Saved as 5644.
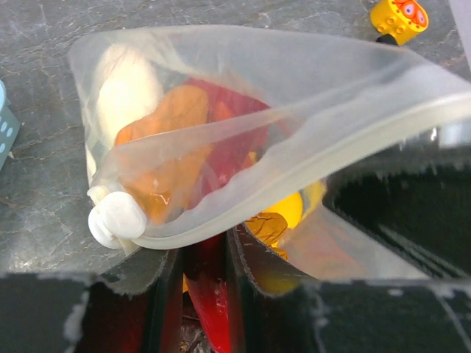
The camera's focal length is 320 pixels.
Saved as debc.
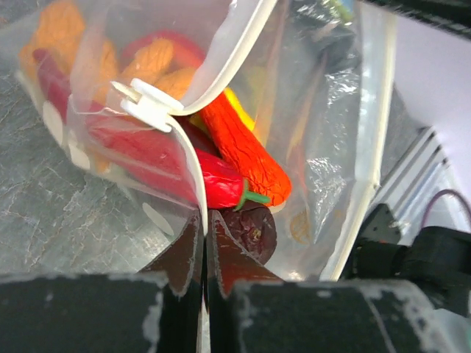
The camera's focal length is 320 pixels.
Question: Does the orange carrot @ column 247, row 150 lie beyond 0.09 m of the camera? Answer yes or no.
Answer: yes

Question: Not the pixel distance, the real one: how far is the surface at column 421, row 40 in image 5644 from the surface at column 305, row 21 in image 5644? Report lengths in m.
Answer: 0.178 m

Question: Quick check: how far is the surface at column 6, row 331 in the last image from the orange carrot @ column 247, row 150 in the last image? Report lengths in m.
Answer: 0.176 m

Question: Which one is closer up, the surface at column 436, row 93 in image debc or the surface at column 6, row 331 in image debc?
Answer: the surface at column 6, row 331 in image debc

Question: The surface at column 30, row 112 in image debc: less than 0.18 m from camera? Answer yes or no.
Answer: no

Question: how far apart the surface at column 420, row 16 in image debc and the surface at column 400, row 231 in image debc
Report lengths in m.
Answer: 0.474 m

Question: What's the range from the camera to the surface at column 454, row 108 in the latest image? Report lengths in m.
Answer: 0.559 m

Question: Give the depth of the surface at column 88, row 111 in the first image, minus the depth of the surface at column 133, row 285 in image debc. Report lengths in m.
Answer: 0.251 m

